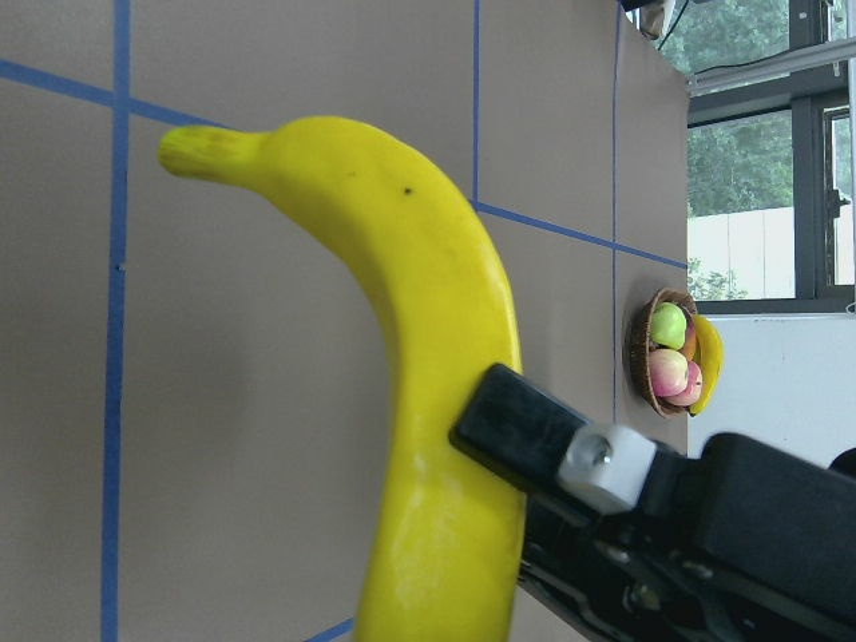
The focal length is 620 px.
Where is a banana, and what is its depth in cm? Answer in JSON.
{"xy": [709, 357], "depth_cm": 115.0}
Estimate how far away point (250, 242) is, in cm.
46.1
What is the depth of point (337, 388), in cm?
52.9
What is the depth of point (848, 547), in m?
0.114
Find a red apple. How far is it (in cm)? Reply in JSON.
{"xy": [666, 364], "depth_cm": 102.5}
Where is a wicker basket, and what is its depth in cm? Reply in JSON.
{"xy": [639, 341], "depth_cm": 103.7}
